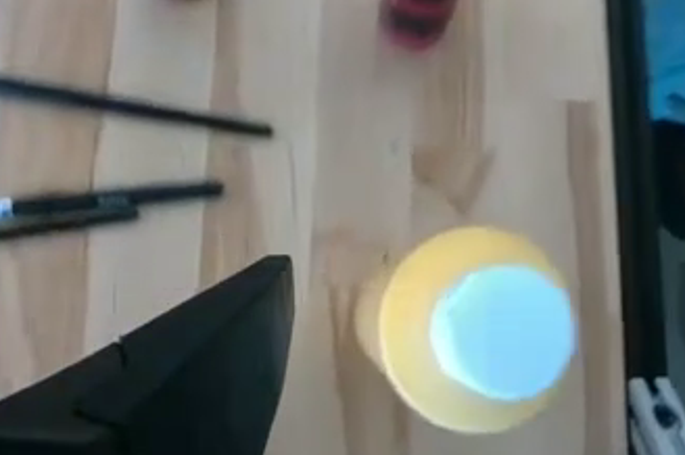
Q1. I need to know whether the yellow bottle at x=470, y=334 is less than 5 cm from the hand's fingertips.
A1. yes

